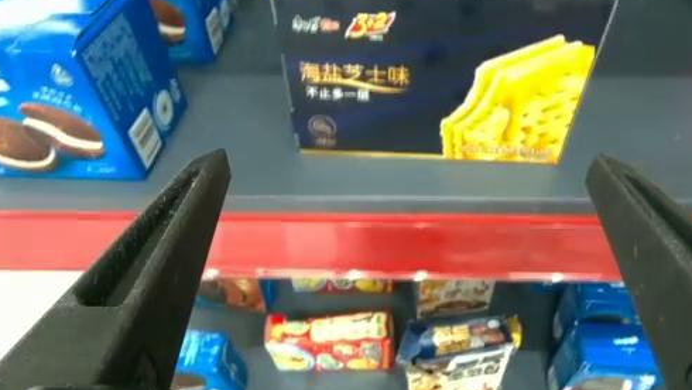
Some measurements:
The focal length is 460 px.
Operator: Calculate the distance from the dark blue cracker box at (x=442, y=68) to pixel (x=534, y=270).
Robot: 126 mm
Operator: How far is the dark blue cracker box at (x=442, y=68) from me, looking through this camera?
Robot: 228 mm
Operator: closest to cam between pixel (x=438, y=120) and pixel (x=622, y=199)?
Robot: pixel (x=622, y=199)
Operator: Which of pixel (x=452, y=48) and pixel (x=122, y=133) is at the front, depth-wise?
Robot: pixel (x=452, y=48)
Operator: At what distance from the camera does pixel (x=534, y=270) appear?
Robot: 260 mm
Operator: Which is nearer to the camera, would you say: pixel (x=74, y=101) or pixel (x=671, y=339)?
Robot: pixel (x=671, y=339)
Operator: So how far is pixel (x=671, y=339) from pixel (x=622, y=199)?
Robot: 33 mm
